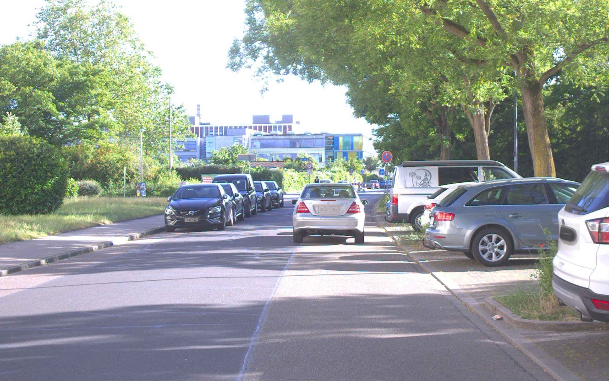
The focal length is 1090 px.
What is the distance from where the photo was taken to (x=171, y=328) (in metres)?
10.6

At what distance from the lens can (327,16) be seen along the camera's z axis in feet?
94.2

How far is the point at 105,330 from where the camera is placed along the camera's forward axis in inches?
415

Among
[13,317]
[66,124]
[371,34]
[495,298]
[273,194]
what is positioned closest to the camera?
[13,317]

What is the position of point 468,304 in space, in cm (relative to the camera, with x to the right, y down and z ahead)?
(201, 142, 1314)

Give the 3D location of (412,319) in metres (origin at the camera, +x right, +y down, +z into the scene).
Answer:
(1.17, 1.41, 11.59)

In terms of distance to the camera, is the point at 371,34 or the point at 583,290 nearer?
the point at 583,290

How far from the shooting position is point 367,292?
14473 millimetres

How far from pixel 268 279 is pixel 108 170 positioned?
6239 centimetres

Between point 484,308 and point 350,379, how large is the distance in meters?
4.77

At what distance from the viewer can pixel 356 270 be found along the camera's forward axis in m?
17.7

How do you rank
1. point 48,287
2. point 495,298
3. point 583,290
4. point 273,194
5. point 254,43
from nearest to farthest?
point 583,290 → point 495,298 → point 48,287 → point 254,43 → point 273,194

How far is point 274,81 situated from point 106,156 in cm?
4415

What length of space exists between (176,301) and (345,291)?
2.41 metres

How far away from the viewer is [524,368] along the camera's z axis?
8841 millimetres

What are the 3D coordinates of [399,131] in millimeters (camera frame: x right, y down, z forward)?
(5786, -3263, 64548)

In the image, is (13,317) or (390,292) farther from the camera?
(390,292)

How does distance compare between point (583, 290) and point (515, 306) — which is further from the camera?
point (515, 306)

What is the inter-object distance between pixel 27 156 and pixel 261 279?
21040 millimetres

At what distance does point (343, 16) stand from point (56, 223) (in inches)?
382

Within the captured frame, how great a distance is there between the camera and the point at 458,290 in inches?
588

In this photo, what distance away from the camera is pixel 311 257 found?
68.2ft

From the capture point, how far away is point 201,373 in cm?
830
